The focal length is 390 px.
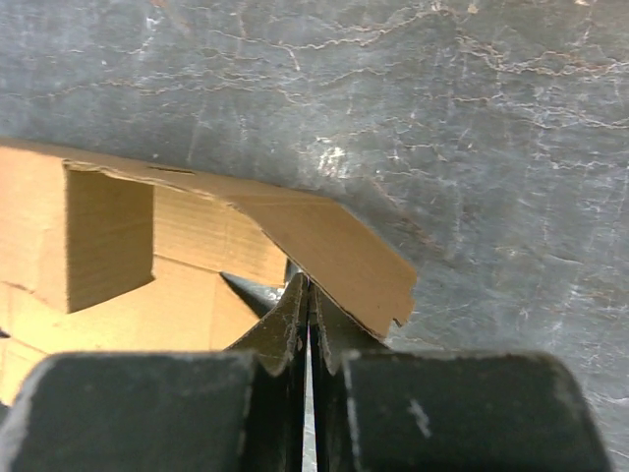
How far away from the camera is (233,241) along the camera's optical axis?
0.637 ft

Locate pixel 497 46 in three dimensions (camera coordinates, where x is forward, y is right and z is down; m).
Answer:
(0.144, 0.070, -0.072)

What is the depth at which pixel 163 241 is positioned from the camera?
0.211 metres

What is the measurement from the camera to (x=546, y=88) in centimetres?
14.0

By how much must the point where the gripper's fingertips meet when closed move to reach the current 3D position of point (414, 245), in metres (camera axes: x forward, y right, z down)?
(0.015, 0.046, -0.014)

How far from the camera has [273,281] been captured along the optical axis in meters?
0.186

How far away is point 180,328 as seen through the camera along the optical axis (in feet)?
0.706

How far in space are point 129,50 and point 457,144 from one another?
179 millimetres

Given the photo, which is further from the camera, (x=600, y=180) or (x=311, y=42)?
(x=311, y=42)

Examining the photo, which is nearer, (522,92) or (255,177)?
(522,92)

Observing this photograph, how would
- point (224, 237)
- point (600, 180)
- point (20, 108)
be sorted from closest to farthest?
point (600, 180), point (224, 237), point (20, 108)

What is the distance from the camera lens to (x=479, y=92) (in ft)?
0.487

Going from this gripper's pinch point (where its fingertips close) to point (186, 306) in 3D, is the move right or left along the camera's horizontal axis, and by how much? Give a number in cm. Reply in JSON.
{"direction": "left", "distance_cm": 6.8}

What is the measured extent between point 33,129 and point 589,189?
30.2cm

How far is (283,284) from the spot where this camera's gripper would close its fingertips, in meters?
0.039

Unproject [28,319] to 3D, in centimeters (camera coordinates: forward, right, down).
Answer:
(26.4, -19.8, 5.7)

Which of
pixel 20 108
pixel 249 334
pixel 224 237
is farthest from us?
pixel 20 108

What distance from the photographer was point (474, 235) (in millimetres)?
155

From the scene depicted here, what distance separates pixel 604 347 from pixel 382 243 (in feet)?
0.301

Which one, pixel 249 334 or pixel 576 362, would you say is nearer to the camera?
pixel 249 334

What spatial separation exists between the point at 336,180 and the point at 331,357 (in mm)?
112

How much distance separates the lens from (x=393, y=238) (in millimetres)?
167

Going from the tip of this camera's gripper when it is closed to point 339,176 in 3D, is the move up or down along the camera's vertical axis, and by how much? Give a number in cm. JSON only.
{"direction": "up", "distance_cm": 4.5}

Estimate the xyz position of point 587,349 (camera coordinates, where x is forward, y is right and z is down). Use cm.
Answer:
(14.5, 10.5, 4.3)

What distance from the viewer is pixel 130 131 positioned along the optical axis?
21.4cm

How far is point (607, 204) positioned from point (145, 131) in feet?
0.710

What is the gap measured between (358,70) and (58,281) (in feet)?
0.456
